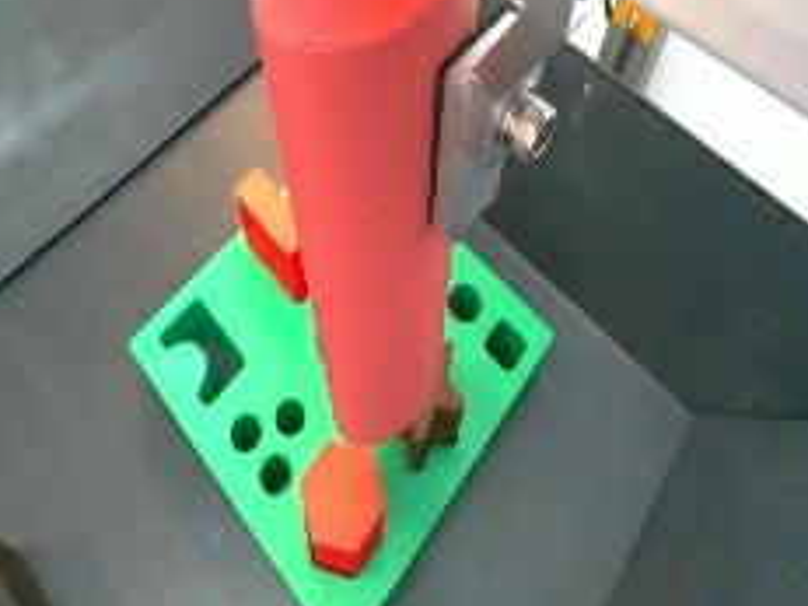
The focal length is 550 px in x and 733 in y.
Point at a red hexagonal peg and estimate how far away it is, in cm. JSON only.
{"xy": [344, 495], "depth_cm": 31.5}
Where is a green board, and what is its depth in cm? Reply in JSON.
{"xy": [232, 355], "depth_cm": 43.8}
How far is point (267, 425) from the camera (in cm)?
38.3
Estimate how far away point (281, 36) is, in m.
0.105
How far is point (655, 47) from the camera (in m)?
0.426
